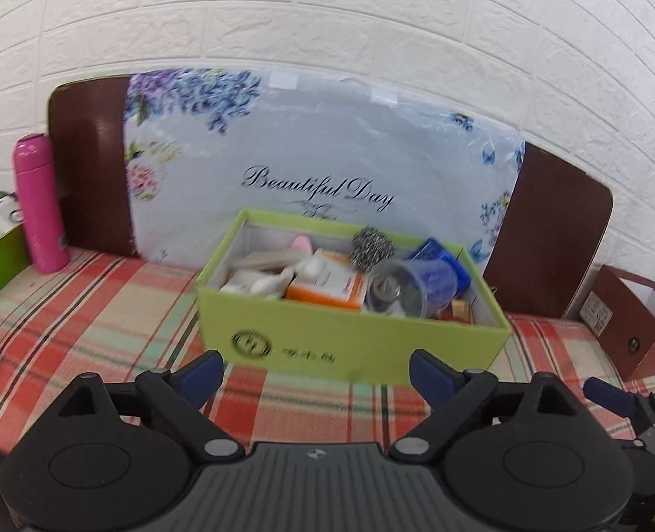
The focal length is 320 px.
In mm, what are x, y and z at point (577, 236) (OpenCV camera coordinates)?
(378, -47, 379)

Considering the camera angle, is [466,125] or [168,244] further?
[168,244]

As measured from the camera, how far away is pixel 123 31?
0.263 m

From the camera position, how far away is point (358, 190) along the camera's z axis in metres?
0.358

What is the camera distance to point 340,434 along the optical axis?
24.5 cm

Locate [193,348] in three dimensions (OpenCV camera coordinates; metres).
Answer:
(-0.131, 0.081, 0.291)

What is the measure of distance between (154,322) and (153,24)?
35.9 cm

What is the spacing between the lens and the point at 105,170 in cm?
34.0

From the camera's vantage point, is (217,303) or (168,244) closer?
(217,303)

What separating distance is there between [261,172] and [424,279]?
0.687 ft

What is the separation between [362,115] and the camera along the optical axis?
12.43 inches

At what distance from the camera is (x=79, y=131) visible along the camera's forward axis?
12.28 inches

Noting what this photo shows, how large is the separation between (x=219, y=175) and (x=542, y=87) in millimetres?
422

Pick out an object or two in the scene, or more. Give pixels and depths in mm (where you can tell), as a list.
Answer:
- blue box (440, 254): 334 mm
- orange-and-white carton (327, 280): 302 mm
- steel scourer (371, 248): 330 mm
- green box (346, 337): 259 mm
- clear plastic cup (407, 285)
- pink bottle (40, 202)

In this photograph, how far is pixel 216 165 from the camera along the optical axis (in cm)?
34.2

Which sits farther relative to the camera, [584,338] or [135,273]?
[584,338]

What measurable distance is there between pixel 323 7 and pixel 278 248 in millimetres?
294

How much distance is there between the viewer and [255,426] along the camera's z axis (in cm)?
23.8
